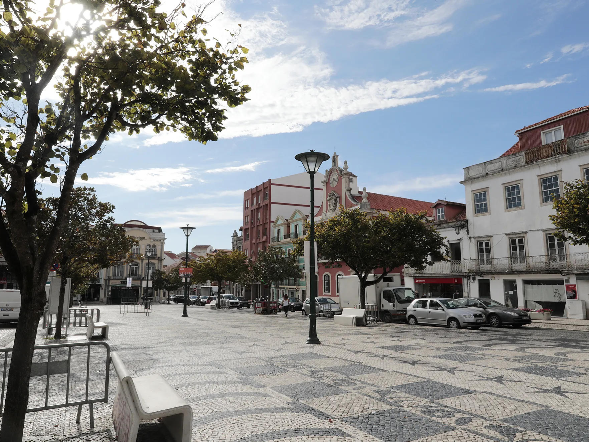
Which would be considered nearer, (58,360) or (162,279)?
(58,360)

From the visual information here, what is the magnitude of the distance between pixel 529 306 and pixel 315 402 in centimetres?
2676

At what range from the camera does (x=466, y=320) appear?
18.6 m

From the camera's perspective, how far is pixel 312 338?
13626 mm

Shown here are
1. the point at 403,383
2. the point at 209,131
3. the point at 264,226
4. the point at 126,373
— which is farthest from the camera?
the point at 264,226

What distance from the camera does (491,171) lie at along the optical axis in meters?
31.3

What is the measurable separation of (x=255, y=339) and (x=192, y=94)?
11.4 metres

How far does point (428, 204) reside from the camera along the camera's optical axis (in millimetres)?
50938

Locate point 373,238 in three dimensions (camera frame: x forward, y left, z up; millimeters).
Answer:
(26463, -4810, -1095)

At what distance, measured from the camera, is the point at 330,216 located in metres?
46.7

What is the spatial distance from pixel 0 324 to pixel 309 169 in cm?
1885

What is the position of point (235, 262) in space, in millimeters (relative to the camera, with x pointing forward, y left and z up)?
(53829, 7330, -5151)

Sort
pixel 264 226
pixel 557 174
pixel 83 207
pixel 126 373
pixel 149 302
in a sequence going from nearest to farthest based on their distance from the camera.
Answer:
pixel 126 373 < pixel 83 207 < pixel 557 174 < pixel 149 302 < pixel 264 226

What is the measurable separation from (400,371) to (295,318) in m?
21.9

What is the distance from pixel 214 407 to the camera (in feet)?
20.1

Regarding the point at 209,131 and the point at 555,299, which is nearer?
the point at 209,131

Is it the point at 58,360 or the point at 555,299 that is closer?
the point at 58,360

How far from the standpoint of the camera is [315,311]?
13845 millimetres

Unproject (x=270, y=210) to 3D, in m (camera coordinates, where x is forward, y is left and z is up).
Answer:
(61.96, 3.37, 1.56)

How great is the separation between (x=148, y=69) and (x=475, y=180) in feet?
101

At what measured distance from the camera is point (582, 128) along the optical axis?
26.9 meters

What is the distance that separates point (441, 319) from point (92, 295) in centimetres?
6989

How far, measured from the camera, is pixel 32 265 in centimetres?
449
